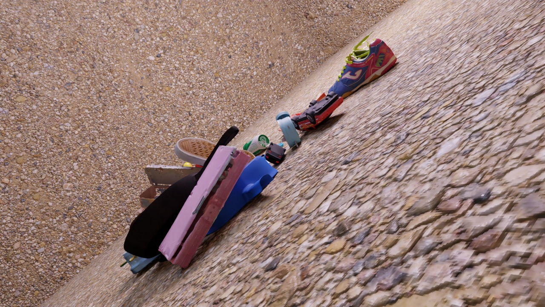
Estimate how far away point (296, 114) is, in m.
1.051
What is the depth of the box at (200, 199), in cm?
71.9
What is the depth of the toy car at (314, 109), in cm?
93.1
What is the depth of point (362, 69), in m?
0.969
